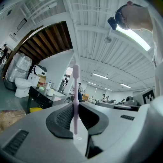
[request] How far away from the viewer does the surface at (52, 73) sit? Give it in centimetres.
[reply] about 179.1cm
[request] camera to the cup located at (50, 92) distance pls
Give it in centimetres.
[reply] about 57.0cm
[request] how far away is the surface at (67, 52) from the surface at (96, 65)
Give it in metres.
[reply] about 1.937m
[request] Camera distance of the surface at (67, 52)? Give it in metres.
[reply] about 2.058m
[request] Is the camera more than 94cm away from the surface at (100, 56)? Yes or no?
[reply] yes
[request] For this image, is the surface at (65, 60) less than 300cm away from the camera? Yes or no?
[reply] yes
